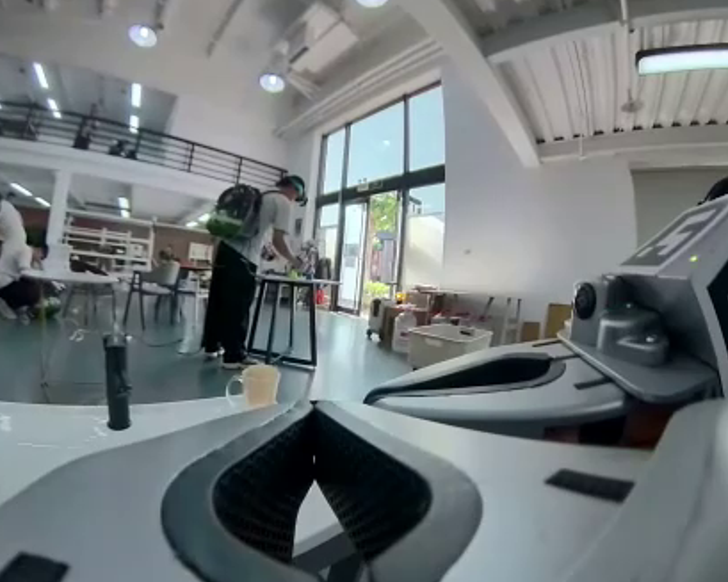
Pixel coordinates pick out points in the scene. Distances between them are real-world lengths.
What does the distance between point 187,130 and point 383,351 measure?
20.656 feet

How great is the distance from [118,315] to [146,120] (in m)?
5.898

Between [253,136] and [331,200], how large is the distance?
9.485ft

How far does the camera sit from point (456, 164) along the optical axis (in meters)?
3.701

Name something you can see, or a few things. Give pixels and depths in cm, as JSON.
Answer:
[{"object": "faucet", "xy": [116, 383], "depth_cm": 33.3}, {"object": "cup", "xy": [260, 383], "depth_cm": 53.1}]

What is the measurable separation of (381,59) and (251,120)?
3781 millimetres

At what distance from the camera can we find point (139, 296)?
2.202m

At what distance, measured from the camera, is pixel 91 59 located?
2.542 metres

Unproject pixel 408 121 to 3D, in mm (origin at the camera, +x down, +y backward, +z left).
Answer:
(-3151, -4571, -942)

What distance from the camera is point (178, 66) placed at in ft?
13.046

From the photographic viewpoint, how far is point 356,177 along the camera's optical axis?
542.4cm

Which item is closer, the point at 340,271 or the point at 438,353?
the point at 438,353

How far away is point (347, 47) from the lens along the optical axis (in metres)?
3.943

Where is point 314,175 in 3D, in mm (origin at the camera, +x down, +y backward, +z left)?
(-2802, -6057, 1147)

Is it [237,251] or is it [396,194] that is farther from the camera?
[396,194]

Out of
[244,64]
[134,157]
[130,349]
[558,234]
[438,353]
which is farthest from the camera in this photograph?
[244,64]

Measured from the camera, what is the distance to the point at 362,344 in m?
3.290

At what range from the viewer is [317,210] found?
618.1cm
